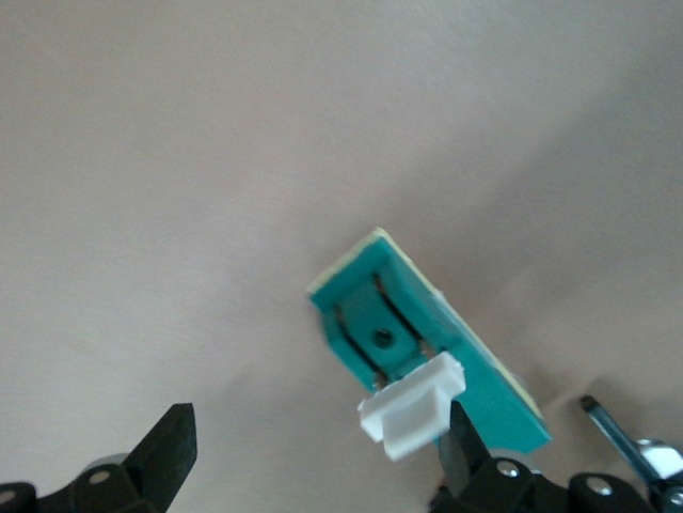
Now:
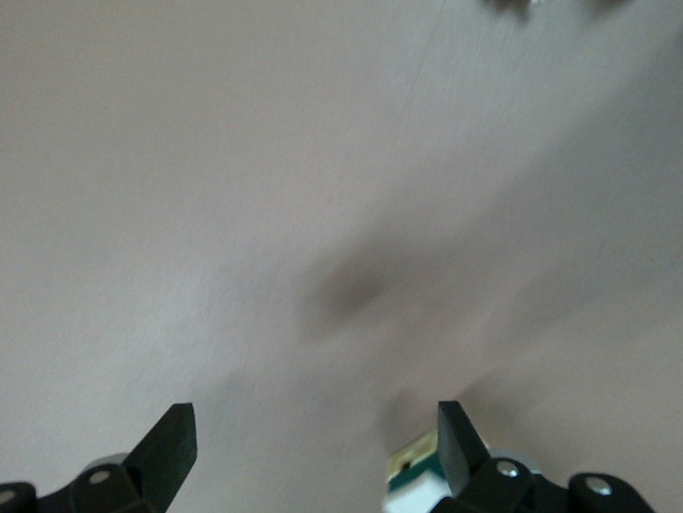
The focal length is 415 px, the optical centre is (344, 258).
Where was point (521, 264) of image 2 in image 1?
[428, 56]
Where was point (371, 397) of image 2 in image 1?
[293, 216]
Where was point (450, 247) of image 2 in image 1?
[358, 44]
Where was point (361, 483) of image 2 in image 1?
[290, 313]
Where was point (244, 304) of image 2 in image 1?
[161, 126]
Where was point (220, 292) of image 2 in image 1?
[136, 116]
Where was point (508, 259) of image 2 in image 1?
[416, 52]
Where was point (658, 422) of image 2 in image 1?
[573, 217]
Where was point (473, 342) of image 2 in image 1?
[388, 146]
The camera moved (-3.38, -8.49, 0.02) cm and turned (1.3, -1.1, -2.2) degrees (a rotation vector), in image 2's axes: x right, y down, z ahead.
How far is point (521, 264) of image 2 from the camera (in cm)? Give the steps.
Match in image 1: (428, 56)
Lens distortion: small
With the camera's turn undone = (428, 56) rotated by (-1.3, 1.1, 2.2) degrees = (443, 70)
Disparity in y = 70 − 264 = -194 px
Pixels from centre = 70 − 258 = -188 px
Depth = (focal length × move down − pixels from centre × move ahead) / disparity = (415 × (-8.49) − (-188) × 0.02) / (-194) = (-3523.35 − (-3.76)) / (-194) = -3519.59 / (-194) = 18.1 cm
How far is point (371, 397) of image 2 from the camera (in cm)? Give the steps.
Match in image 1: (293, 216)
Lens distortion: small
With the camera's turn undone = (293, 216) rotated by (-1.3, 1.1, 2.2) degrees = (303, 224)
Disparity in y = 224 − 397 = -173 px
Pixels from centre = 224 − 258 = -34 px
Depth = (focal length × move down − pixels from centre × move ahead) / disparity = (415 × (-8.49) − (-34) × 0.02) / (-173) = (-3523.35 − (-0.68)) / (-173) = -3522.67 / (-173) = 20.4 cm
